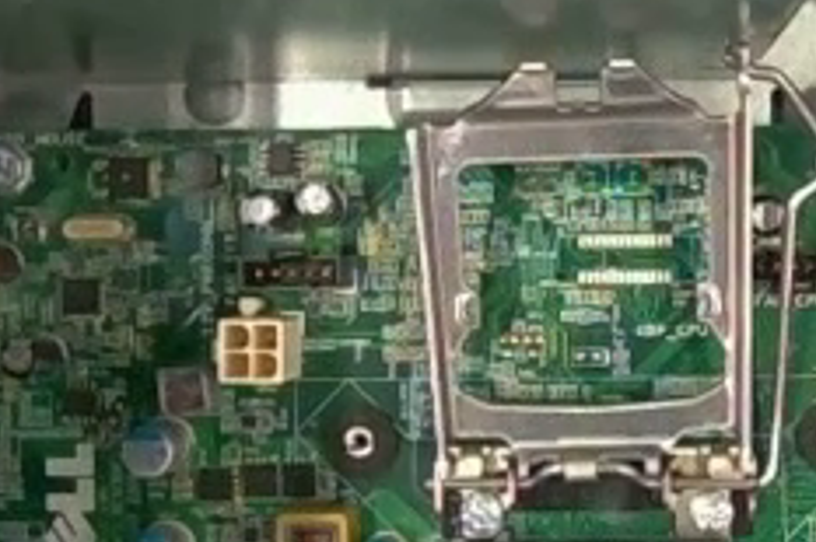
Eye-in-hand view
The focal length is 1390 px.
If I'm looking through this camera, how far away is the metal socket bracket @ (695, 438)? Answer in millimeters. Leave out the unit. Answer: 218
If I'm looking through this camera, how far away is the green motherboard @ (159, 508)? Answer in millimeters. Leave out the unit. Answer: 221
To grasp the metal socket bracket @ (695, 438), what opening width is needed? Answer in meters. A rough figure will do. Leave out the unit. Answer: 0.05
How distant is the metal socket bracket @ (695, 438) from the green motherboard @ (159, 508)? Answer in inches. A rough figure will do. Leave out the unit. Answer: 3
